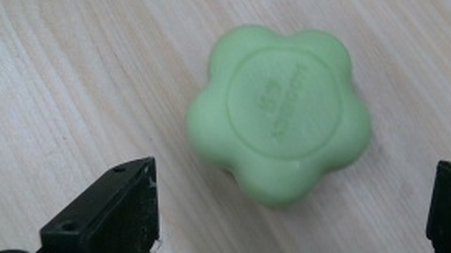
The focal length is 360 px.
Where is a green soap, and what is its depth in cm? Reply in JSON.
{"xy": [278, 117], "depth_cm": 11.8}
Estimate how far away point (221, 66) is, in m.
0.12
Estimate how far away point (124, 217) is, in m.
0.07
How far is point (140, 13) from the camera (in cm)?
15.4
